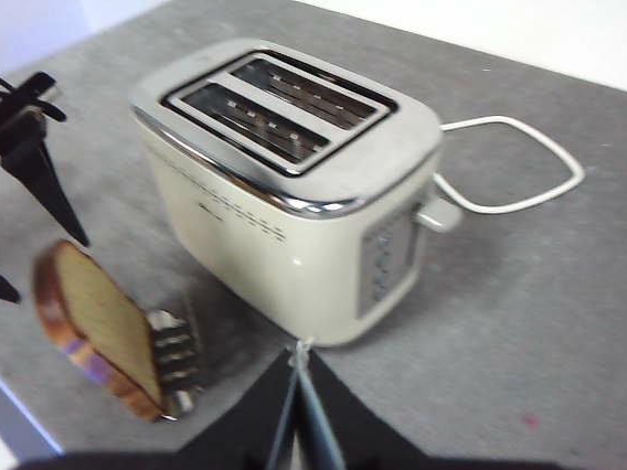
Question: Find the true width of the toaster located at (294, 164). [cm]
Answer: 28.7 cm.

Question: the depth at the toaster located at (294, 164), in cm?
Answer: 33.8 cm.

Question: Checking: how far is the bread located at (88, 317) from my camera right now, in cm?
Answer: 33.8 cm.

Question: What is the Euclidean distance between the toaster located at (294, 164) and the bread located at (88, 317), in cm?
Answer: 17.3 cm.

